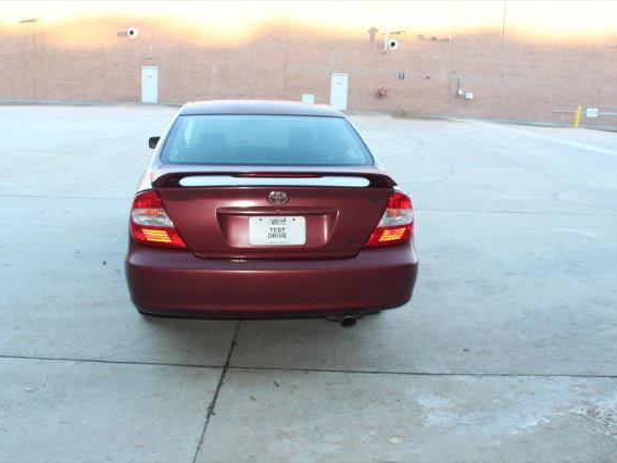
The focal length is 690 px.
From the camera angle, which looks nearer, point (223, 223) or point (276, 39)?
point (223, 223)

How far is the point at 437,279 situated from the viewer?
19.1 feet

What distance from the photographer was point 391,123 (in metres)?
28.6

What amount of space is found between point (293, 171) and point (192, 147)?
907 millimetres

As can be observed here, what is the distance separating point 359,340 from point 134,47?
126 ft

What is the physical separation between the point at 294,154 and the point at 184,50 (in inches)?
1467

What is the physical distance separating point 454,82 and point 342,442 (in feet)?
127

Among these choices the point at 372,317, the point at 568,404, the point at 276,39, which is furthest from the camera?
the point at 276,39

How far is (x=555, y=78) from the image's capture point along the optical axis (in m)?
39.5

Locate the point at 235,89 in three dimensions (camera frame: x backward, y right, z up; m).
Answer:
(-39.53, -4.22, 8.16)

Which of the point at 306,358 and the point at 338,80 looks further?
the point at 338,80

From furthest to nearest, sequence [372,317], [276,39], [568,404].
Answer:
[276,39] > [372,317] > [568,404]

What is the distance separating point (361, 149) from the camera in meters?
4.61

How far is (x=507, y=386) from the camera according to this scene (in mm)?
3836

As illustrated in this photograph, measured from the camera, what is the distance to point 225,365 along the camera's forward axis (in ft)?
13.2

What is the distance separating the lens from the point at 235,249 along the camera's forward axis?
368 cm

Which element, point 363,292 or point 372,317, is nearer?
point 363,292

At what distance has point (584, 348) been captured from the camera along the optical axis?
4.41 meters

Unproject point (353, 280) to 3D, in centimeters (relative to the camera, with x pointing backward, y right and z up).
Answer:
(-373, 24, -27)

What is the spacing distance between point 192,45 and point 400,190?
37.6 meters

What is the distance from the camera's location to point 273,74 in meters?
39.5

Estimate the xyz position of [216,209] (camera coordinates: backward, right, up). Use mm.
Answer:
(-3646, -488, 118)

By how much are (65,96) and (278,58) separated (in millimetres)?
12717
